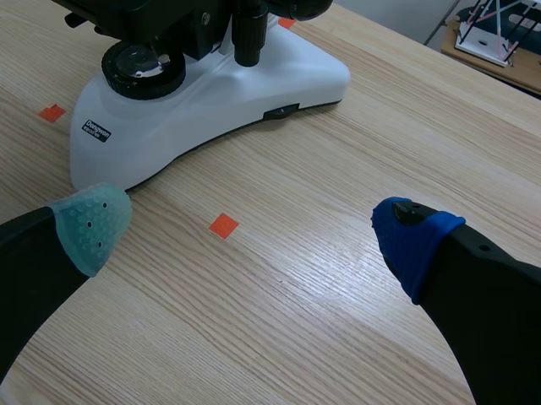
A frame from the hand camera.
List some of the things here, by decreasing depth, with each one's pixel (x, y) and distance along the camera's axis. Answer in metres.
1. white metal stand: [480, 43], 0.987 m
2. orange square sticker: [286, 23], 0.454 m
3. orange square sticker: [51, 114], 0.330 m
4. orange square sticker: [223, 225], 0.299 m
5. white microscope: [181, 76], 0.265 m

